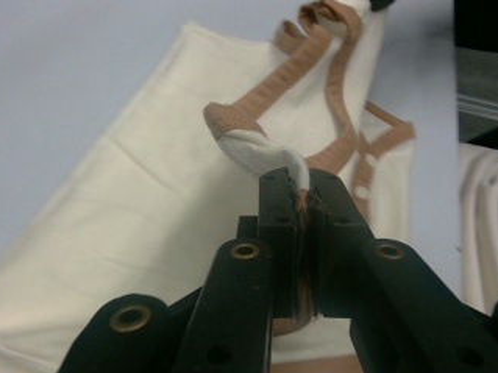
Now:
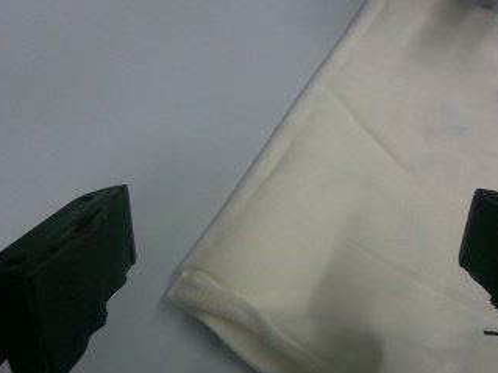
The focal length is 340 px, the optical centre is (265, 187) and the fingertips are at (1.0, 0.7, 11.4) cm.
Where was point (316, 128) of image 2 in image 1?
[92, 175]
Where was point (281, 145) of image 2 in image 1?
[58, 196]
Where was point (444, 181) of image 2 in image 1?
[198, 190]
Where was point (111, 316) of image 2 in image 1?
out of view
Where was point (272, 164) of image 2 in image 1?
[46, 213]
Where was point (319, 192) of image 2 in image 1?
[82, 226]
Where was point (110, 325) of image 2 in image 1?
out of view
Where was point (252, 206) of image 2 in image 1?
[17, 251]
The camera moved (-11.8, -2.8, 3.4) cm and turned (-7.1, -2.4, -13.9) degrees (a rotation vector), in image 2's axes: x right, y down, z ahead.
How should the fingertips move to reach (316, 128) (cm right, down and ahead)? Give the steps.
In image 1: (92, 175)
Lens distortion: small
With the camera's turn undone = (92, 175) rotated by (7.1, 2.4, 13.9) degrees = (119, 94)
Parallax in x = 119 - 316 = -197 px
Pixels from centre = 119 - 265 = -146 px
Depth = (focal length * move right - pixels from centre * move ahead) / parallax = (340 * (-11.8) - (-146) * 3.4) / (-197) = (-4012 - (-496.4)) / (-197) = -3515.6 / (-197) = 17.8 cm
Right of the camera = (x - centre x) * depth / focal length = (316 - 265) * 17.8 / 340 = 2.7 cm
Down from the camera = (y - centre y) * depth / focal length = (128 - 187) * 17.8 / 340 = -3.1 cm
From the fingertips = (right, down, depth) - fingertips = (2.7, -3.1, 17.8) - (1.0, 0.7, 11.4) = (1.7, -3.8, 6.4) cm
Between the fingers? no
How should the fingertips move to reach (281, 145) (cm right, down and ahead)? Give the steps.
In image 1: (58, 196)
Lens distortion: small
With the camera's turn undone = (58, 196) rotated by (7.1, 2.4, 13.9) degrees = (83, 107)
Parallax in x = 83 - 281 = -198 px
Pixels from centre = 83 - 265 = -182 px
Depth = (focal length * move right - pixels from centre * move ahead) / parallax = (340 * (-11.8) - (-182) * 3.4) / (-198) = (-4012 - (-618.8)) / (-198) = -3393.2 / (-198) = 17.1 cm
Right of the camera = (x - centre x) * depth / focal length = (281 - 265) * 17.1 / 340 = 0.8 cm
Down from the camera = (y - centre y) * depth / focal length = (145 - 187) * 17.1 / 340 = -2.1 cm
From the fingertips = (right, down, depth) - fingertips = (0.8, -2.1, 17.1) - (1.0, 0.7, 11.4) = (-0.2, -2.8, 5.7) cm
Between the fingers? no
